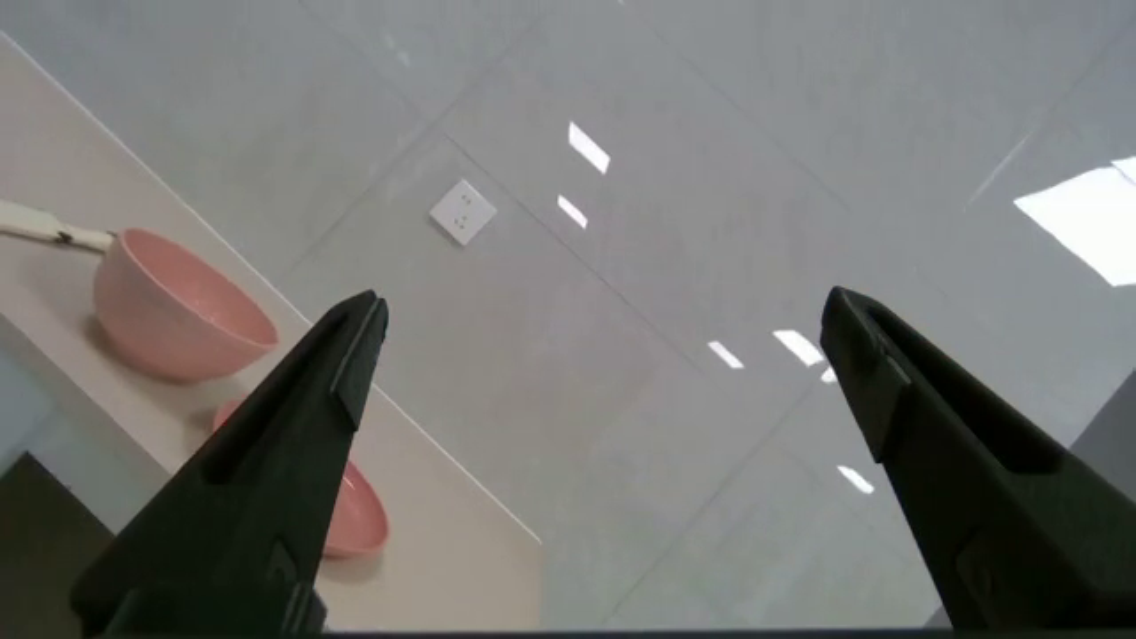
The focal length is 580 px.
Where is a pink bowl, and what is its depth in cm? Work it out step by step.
Location: (187, 327)
Edges: (99, 266), (243, 366)
Size in the image = √((243 − 99)² + (366 − 266)²) = 175 px
True size ≈ 12.8 cm
Distance from the camera = focal length × true size ÷ size in the image = 580 × 12.8 ÷ 175 = 42.4 cm
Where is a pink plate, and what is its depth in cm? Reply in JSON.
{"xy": [361, 529], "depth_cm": 50.9}
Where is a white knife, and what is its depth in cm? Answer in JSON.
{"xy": [29, 222], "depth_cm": 49.5}
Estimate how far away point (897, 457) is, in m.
0.095
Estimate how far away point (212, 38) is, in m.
1.076
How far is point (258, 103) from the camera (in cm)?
106.2
